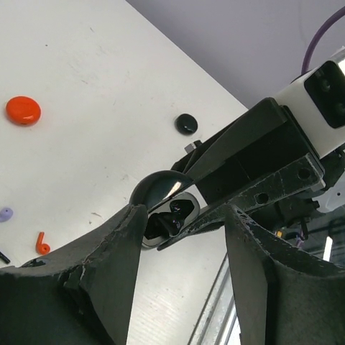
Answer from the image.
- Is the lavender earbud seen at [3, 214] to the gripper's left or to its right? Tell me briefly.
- Left, that's it.
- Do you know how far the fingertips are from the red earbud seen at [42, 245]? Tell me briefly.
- About 315 millimeters straight-line.
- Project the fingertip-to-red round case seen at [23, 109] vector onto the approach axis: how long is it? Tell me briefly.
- Looks like 276 millimeters.
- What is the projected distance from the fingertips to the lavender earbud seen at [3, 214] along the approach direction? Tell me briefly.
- The lavender earbud seen at [3, 214]: 116 millimeters.
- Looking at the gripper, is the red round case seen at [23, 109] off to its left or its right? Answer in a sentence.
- That's left.
